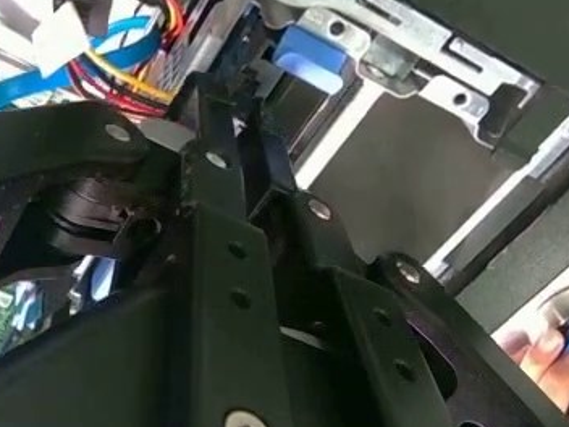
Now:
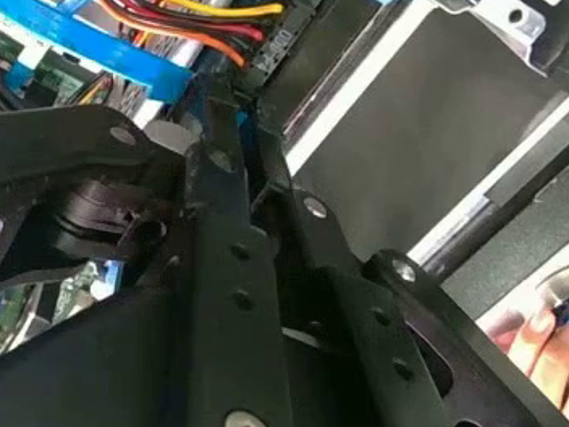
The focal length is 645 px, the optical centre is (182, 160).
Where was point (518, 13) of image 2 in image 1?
[462, 97]
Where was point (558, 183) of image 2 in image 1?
[509, 252]
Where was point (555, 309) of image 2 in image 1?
[560, 328]
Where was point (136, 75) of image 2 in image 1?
hidden
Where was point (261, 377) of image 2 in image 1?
on the gripper
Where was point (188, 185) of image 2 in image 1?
on the gripper
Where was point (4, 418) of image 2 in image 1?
on the gripper
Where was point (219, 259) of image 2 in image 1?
on the gripper
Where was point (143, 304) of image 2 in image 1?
on the gripper
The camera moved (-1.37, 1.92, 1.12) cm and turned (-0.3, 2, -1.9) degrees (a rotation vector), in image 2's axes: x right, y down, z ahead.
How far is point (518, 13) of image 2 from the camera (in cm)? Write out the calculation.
In image 1: (462, 97)
Lens distortion: small
Corrected for the turn = (462, 97) rotated by (0.3, -2, 1.9) degrees = (438, 103)
Disparity in y = 103 - 13 = 90 px
Pixels from centre = 103 - 160 = -57 px
Depth = (focal length × move down - pixels from centre × move ahead) / disparity = (645 × 1.92 - (-57) × 1.12) / 90 = (1238.4 - (-63.84)) / 90 = 1302.24 / 90 = 14.5 cm
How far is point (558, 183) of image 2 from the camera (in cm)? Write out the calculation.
In image 1: (509, 252)
Lens distortion: small
Corrected for the turn = (509, 252) rotated by (0.3, -2, 1.9) degrees = (478, 257)
Disparity in x = 478 - 558 = -80 px
Pixels from centre = 478 - 182 = 296 px
Depth = (focal length × move right - pixels from centre × move ahead) / disparity = (645 × (-1.37) - 296 × 1.12) / (-80) = (-883.65 - 331.52) / (-80) = -1215.17 / (-80) = 15.2 cm
